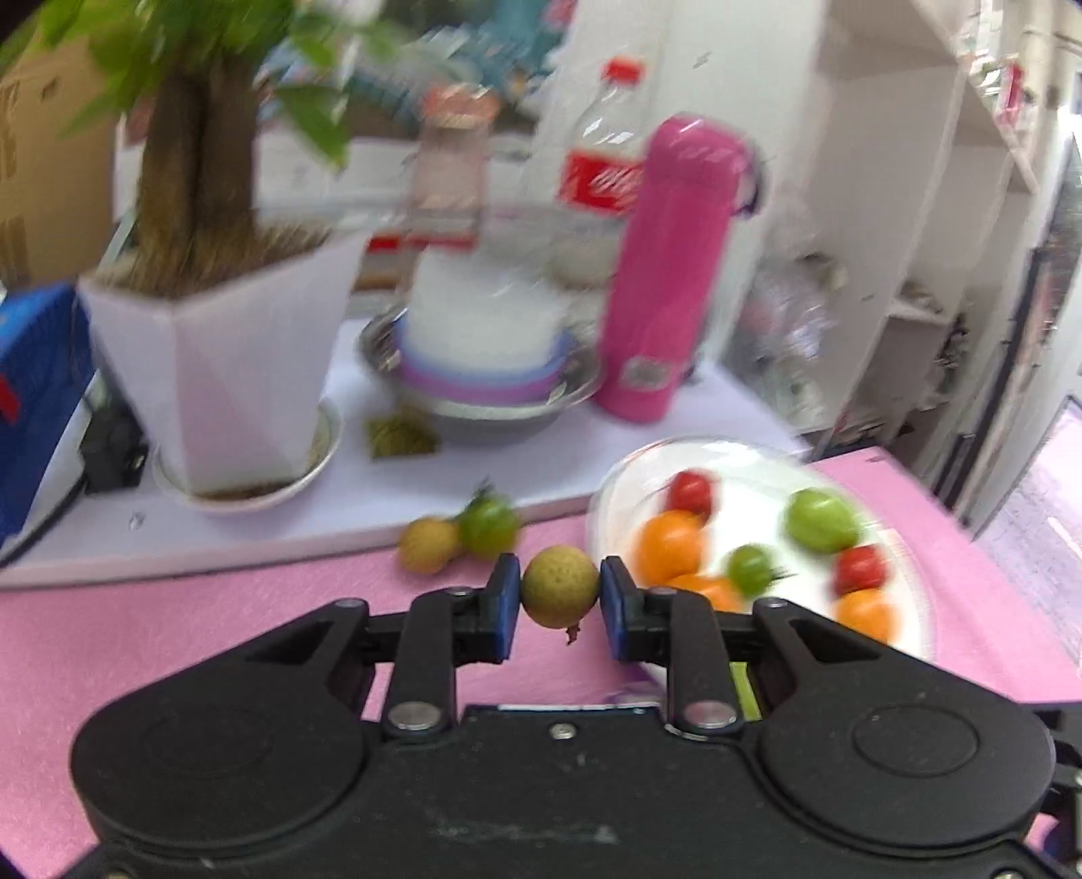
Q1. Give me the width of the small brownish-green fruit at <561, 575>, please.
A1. 0.020 metres

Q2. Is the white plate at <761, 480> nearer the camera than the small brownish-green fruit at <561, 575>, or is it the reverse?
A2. The small brownish-green fruit

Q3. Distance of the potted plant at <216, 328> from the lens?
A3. 0.135 metres

